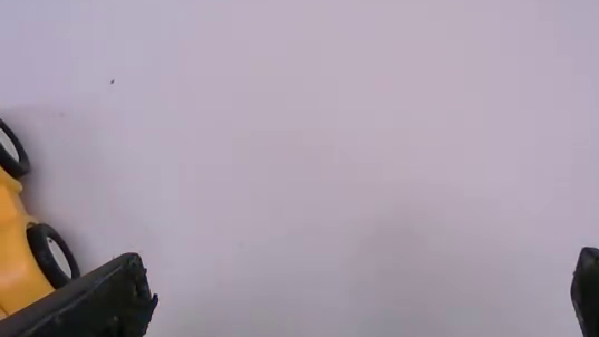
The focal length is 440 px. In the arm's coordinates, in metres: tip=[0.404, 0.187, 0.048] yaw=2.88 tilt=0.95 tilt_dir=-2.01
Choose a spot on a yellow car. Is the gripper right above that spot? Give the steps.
Yellow car: at (38, 263)
Going straight down, the gripper lands at: (310, 305)
Offset right in the picture ≈ -0.086 m
Offset up in the picture ≈ 0.008 m
Picture right, in the arm's axes = (cos(yaw), sin(yaw)) = (cos(2.88), sin(2.88)) = (-0.966, 0.259)
Picture up, in the arm's axes = (-sin(yaw), cos(yaw)) = (-0.259, -0.966)
Move = offset right · picture right + offset up · picture up = -0.086 · (-0.966, 0.259) + 0.008 · (-0.259, -0.966) = (0.081, -0.030) m
New position = tip + move = (0.404, 0.187) + (0.081, -0.030) = (0.485, 0.157) m
Length of the move = √(0.081² + (-0.030)²) = 0.086 m
Lined up (within 0.02 m)? 0.086 ≥ 0.02, so no
